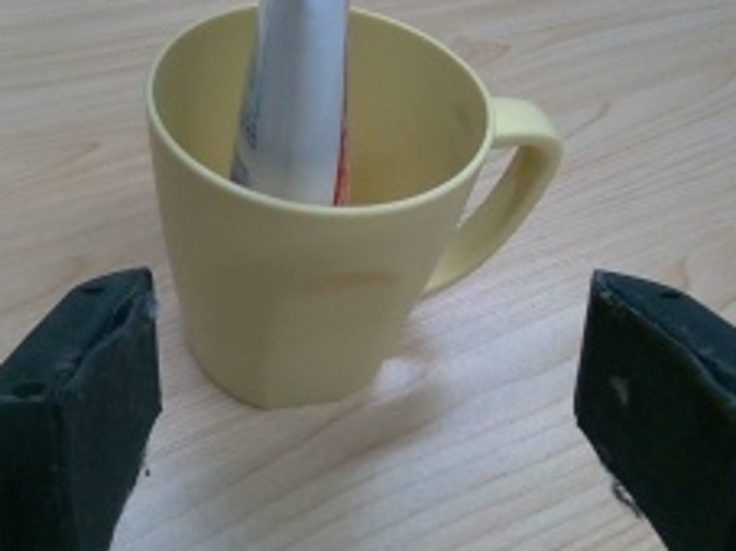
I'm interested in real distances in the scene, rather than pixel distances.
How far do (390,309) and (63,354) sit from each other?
0.127m

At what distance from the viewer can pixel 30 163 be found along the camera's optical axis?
27.9 centimetres

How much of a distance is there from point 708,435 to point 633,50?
39.2cm

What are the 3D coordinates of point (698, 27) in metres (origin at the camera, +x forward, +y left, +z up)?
(0.452, -0.202, 0.153)

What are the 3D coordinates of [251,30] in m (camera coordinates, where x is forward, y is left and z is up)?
(0.198, 0.033, 0.070)

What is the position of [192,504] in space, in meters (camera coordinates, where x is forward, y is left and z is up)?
(0.204, 0.052, -0.068)

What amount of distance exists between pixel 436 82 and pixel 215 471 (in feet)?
0.435

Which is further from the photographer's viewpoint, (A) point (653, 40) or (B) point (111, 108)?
(A) point (653, 40)

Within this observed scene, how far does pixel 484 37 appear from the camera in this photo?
40.3 cm

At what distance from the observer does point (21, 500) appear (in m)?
0.068

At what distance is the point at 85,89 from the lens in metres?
0.315

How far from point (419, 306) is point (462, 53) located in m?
0.180

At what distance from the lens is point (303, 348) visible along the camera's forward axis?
0.645 ft

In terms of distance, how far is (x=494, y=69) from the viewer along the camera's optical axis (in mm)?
384

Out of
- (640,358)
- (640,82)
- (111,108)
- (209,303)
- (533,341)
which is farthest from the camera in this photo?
(640,82)

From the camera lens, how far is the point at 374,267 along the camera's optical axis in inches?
6.66

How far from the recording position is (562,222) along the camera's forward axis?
1.032 ft

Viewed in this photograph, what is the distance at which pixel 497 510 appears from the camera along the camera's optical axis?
223 millimetres

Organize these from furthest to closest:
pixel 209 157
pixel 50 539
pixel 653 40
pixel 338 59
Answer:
1. pixel 653 40
2. pixel 209 157
3. pixel 338 59
4. pixel 50 539

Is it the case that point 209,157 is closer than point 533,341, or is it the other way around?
point 209,157

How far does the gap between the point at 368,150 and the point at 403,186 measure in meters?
0.016
